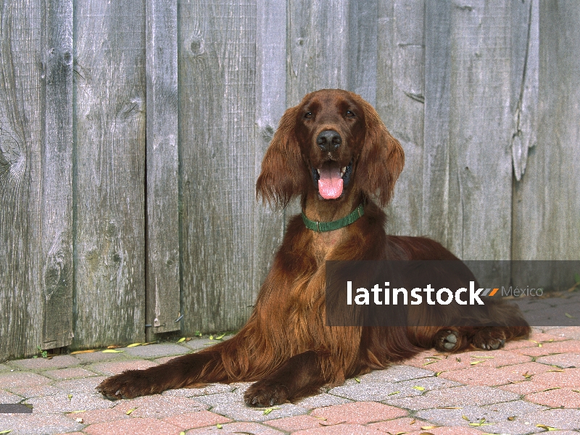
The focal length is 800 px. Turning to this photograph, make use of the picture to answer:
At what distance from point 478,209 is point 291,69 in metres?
1.54

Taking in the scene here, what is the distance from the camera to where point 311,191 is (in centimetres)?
372

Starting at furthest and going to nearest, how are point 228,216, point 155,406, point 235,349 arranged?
point 228,216, point 235,349, point 155,406

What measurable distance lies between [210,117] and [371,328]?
141 centimetres

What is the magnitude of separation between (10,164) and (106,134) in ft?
1.60

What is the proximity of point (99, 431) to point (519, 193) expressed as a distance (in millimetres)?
3362

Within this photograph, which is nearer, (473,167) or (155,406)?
(155,406)

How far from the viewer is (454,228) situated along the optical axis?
499cm

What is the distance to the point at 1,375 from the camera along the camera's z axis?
3537 millimetres

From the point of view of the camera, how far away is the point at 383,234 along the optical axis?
381cm

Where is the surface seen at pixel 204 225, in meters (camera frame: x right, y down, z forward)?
(-0.46, 0.04, 4.26)

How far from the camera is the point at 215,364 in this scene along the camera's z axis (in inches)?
139

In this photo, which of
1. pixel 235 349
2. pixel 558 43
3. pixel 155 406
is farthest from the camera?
pixel 558 43

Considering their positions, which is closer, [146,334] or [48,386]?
[48,386]

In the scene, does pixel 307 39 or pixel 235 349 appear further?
pixel 307 39

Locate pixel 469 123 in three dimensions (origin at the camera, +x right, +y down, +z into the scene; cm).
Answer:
(112, -59, 497)

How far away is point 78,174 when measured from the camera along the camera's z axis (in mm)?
3895

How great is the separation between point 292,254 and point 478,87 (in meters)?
2.00

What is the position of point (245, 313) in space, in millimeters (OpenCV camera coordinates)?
(-248, 535, 4435)

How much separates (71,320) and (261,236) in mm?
1115

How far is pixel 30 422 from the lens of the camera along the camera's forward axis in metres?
2.86

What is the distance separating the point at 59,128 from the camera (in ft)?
12.5

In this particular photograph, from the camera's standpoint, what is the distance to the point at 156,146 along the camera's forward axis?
406 centimetres
